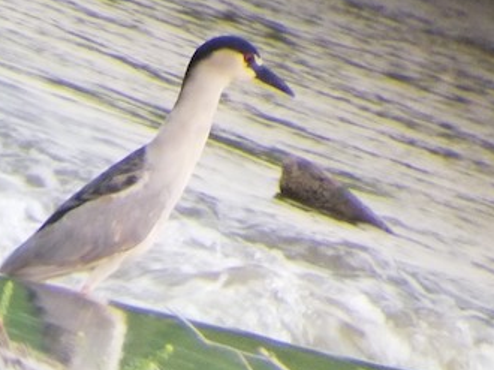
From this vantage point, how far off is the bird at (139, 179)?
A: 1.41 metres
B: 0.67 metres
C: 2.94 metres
C
